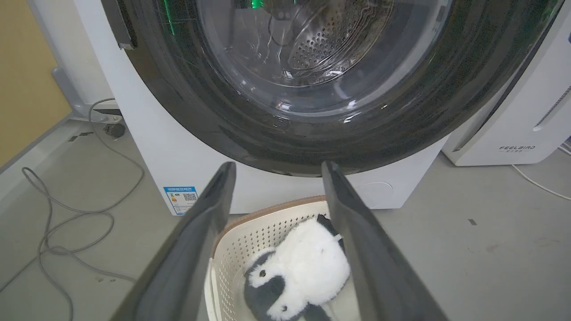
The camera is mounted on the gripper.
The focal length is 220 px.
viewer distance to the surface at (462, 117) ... 335 millimeters
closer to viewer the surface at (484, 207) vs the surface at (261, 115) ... The surface at (261, 115)
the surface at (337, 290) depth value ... 389 millimeters
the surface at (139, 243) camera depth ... 528 millimeters
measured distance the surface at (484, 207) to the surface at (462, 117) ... 498 millimeters
